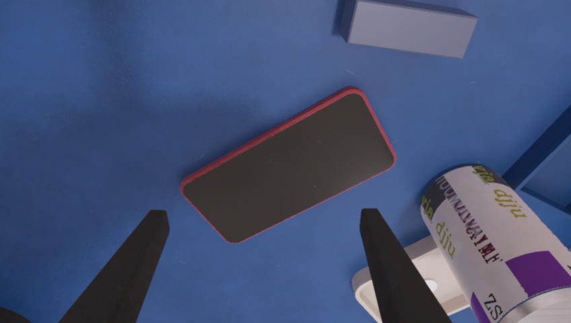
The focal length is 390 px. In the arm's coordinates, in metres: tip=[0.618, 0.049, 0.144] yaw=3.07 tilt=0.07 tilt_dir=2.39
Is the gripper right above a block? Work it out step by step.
Block: at (408, 27)
Spot straight below the gripper: (263, 113)
Offset right in the picture ≈ 0.081 m
Offset up in the picture ≈ 0.060 m
Picture right, in the arm's axes = (cos(yaw), sin(yaw)) = (cos(3.07), sin(3.07)) = (-0.997, 0.072)
Picture up, in the arm's axes = (-sin(yaw), cos(yaw)) = (-0.072, -0.997)
Move = offset right × picture right + offset up × picture up = 0.081 × (-0.997, 0.072) + 0.060 × (-0.072, -0.997) = (-0.085, -0.054) m
New position = tip + move = (0.618, 0.049) + (-0.085, -0.054) = (0.533, -0.005) m
Length of the move = √((-0.085)² + (-0.054)²) = 0.101 m
Lined up (within 0.02 m)? 0.101 ≥ 0.02, so no
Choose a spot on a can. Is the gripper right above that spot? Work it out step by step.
Can: at (497, 248)
Spot straight below the gripper: (263, 113)
Offset right in the picture ≈ 0.133 m
Offset up in the picture ≈ -0.053 m
Picture right, in the arm's axes = (cos(yaw), sin(yaw)) = (cos(3.07), sin(3.07)) = (-0.997, 0.072)
Picture up, in the arm's axes = (-sin(yaw), cos(yaw)) = (-0.072, -0.997)
Move = offset right × picture right + offset up × picture up = 0.133 × (-0.997, 0.072) + (-0.053) × (-0.072, -0.997) = (-0.129, 0.062) m
New position = tip + move = (0.618, 0.049) + (-0.129, 0.062) = (0.489, 0.111) m
Length of the move = √((-0.129)² + 0.062²) = 0.143 m
Lined up (within 0.02 m)? 0.143 ≥ 0.02, so no
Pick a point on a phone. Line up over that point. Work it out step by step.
Phone: at (291, 167)
Spot straight below the gripper: (263, 113)
Offset right in the picture ≈ 0.019 m
Offset up in the picture ≈ -0.040 m
Picture right, in the arm's axes = (cos(yaw), sin(yaw)) = (cos(3.07), sin(3.07)) = (-0.997, 0.072)
Picture up, in the arm's axes = (-sin(yaw), cos(yaw)) = (-0.072, -0.997)
Move = offset right × picture right + offset up × picture up = 0.019 × (-0.997, 0.072) + (-0.040) × (-0.072, -0.997) = (-0.016, 0.041) m
New position = tip + move = (0.618, 0.049) + (-0.016, 0.041) = (0.602, 0.090) m
Length of the move = √((-0.016)² + 0.041²) = 0.044 m
Lined up already (within 0.02 m)? 0.044 ≥ 0.02, so no
